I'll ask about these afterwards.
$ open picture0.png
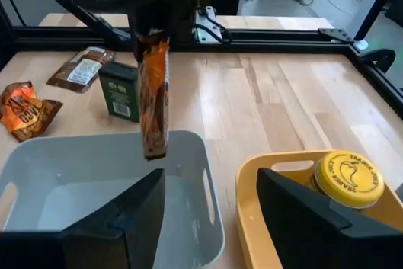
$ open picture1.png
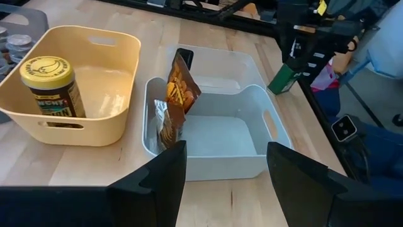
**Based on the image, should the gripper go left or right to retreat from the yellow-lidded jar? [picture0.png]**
left

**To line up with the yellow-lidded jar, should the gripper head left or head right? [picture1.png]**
left

